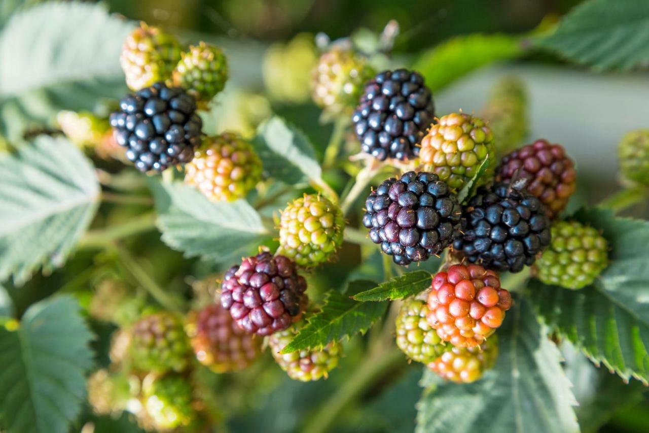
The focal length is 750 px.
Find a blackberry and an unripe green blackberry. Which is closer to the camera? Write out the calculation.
Blackberry: at (412, 217), depth ≈ 14.3 cm
Unripe green blackberry: at (507, 113), depth ≈ 21.0 cm
Comparison: 14.3 < 21.0
Closer: blackberry
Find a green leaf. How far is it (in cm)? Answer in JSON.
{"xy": [206, 224], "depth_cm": 18.4}
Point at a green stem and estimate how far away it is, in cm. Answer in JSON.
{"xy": [118, 231], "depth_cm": 21.2}
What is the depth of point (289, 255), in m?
0.156
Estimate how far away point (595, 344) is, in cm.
16.2
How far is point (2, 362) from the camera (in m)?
0.189
